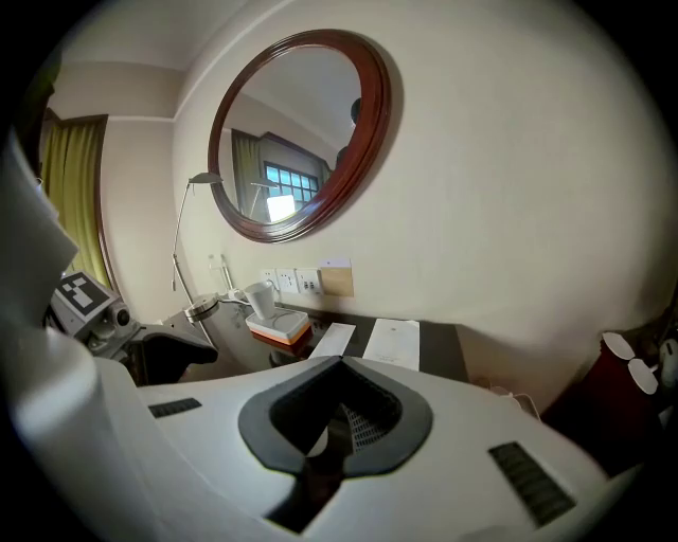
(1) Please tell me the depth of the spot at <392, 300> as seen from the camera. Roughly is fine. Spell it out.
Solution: Forty-two centimetres.
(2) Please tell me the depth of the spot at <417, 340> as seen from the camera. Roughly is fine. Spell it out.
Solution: Thirty-three centimetres.
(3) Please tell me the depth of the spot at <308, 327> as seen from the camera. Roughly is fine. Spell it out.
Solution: Forty-four centimetres.
